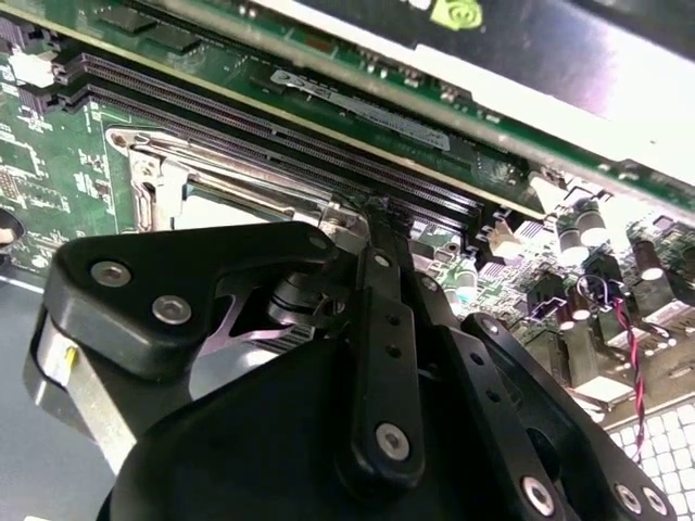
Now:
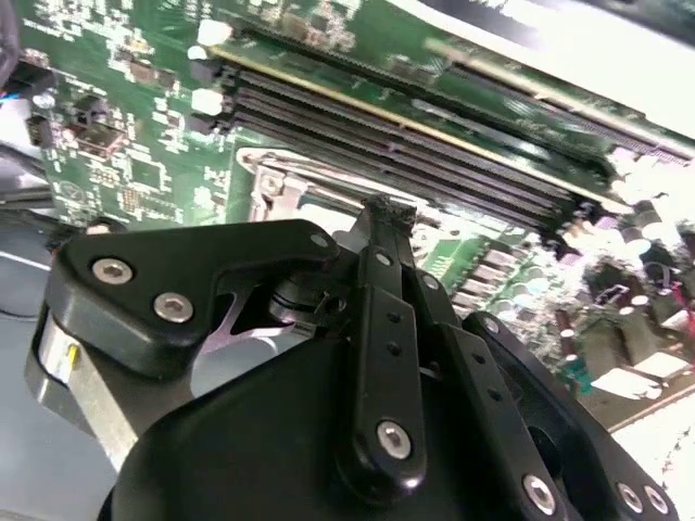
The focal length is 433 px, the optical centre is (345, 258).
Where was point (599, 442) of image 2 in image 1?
on the gripper
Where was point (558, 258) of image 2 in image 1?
[479, 268]
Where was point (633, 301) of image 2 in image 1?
[575, 315]
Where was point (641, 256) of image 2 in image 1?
[583, 264]
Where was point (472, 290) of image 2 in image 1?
hidden
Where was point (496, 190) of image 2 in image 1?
[405, 184]
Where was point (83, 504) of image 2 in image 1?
out of view
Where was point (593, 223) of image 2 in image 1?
[514, 228]
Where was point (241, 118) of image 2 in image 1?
[95, 93]
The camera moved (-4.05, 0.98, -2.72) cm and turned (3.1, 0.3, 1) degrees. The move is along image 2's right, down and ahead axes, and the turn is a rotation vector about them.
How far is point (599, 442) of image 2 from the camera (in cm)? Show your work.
In image 1: it moves with the camera, so can't triangulate
Depth ≈ 8.8 cm
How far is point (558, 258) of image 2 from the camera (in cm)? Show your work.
In image 1: (479, 268)
Lens distortion: small
With the camera's turn undone = (479, 268) rotated by (-3.1, -0.3, -1) degrees = (477, 289)
Disparity in x = 477 - 558 = -81 px
Pixels from centre = 477 - 345 = 132 px
Depth = (focal length × move right - pixels from centre × move ahead) / disparity = (433 × (-4.05) - 132 × (-2.72)) / (-81) = (-1753.65 - (-359.04)) / (-81) = -1394.61 / (-81) = 17.2 cm
